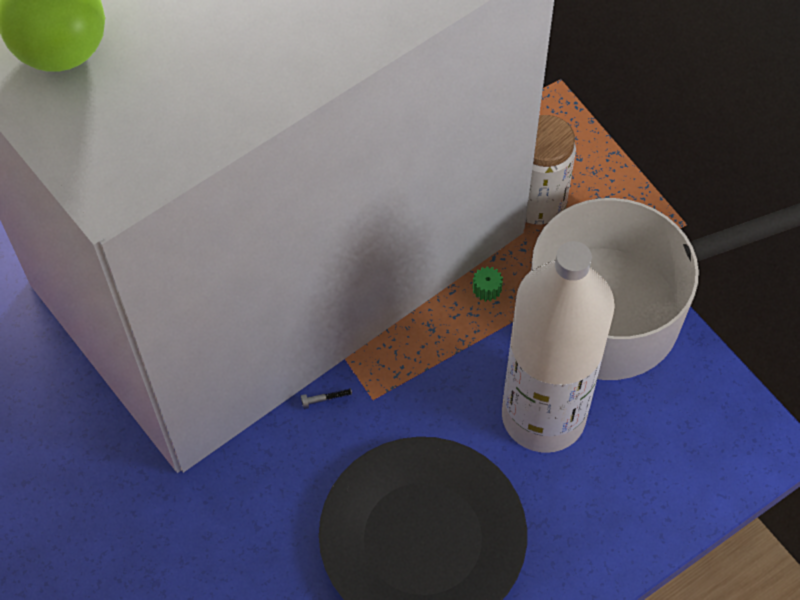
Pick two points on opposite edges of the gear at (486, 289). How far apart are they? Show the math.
Real span ≈ 3.6 cm
Edge pixels: (485, 301), (489, 268)
Span in the image = √((489 − 485)² + (301 − 268)²) = 33 px
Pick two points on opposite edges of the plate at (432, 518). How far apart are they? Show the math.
Real span ≈ 20.2 cm
Edge pixels: (320, 518), (525, 518)
Span in the image = 525 − 320 = 205 px
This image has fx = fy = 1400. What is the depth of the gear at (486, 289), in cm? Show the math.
Distance = focal length × real span ÷ span in the image = 1400 × 3.6 ÷ 33 = 152.7 cm
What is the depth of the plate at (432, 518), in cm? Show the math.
Distance = focal length × real span ÷ span in the image = 1400 × 20.2 ÷ 205 = 138.0 cm
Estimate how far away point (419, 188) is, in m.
1.327
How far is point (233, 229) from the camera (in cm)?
115.9
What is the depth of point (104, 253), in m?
1.064
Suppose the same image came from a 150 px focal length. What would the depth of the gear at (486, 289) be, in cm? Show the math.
Distance = focal length × real span ÷ span in the image = 150 × 3.6 ÷ 33 = 16.4 cm
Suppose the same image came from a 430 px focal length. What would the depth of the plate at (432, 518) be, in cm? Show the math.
Distance = focal length × real span ÷ span in the image = 430 × 20.2 ÷ 205 = 42.4 cm
